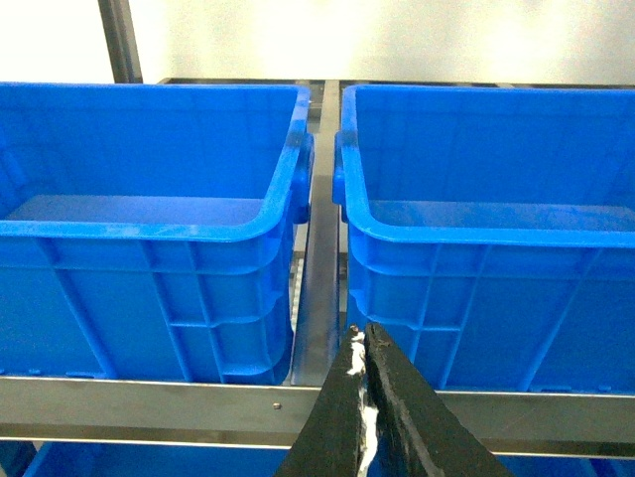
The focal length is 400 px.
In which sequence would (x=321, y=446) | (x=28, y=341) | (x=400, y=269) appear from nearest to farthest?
(x=321, y=446) → (x=400, y=269) → (x=28, y=341)

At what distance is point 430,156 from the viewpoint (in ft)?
1.713

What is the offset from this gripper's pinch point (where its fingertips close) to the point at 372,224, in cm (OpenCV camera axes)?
(1.9, -3.5, 13.4)

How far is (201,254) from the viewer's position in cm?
23.5

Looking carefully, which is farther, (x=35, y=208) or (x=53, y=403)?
(x=35, y=208)

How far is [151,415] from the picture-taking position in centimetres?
33.3

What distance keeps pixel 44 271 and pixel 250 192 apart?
33.5 cm

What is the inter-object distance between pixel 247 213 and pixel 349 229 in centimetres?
31.6

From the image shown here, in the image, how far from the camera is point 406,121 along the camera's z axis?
49.6 centimetres

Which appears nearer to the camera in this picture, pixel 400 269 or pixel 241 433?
pixel 400 269

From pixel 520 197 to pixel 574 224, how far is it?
7.7cm

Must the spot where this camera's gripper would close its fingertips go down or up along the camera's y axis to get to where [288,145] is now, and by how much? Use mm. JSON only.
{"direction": "up", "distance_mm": 108}

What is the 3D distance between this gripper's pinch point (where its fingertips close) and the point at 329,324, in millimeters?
267

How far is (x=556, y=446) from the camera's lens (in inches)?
13.77

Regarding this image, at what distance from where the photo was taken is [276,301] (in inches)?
11.46

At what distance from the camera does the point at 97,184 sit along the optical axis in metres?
0.559

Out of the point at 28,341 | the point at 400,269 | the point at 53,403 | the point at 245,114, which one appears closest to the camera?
the point at 400,269

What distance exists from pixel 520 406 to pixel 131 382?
1.002 ft

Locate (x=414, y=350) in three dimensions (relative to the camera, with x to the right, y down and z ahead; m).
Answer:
(0.063, 0.074, 0.281)

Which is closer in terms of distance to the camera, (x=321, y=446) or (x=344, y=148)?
(x=321, y=446)

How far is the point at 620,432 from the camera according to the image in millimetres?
335

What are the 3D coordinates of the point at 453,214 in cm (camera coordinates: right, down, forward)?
(17.4, -4.3, 54.0)

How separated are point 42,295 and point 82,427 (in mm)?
159

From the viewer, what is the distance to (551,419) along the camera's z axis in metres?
0.324

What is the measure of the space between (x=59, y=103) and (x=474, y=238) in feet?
1.714

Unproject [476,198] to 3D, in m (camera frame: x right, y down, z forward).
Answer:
(0.211, -0.067, 0.557)

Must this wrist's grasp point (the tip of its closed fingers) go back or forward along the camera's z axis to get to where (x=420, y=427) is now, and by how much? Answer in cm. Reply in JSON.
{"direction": "back", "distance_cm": 3.5}
